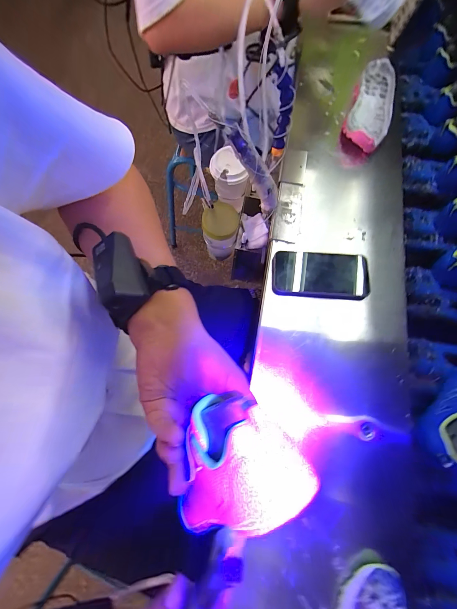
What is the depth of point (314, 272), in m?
0.45
